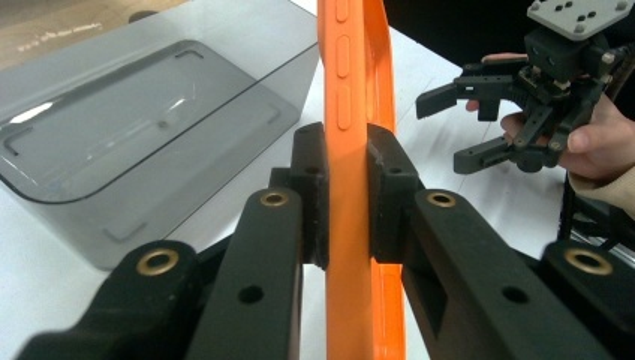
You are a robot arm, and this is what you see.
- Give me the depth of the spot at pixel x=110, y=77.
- 30.3 centimetres
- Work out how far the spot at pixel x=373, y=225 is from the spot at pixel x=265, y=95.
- 16.4 centimetres
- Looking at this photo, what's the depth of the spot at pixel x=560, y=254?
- 6.3 centimetres
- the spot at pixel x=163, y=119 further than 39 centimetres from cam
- nope
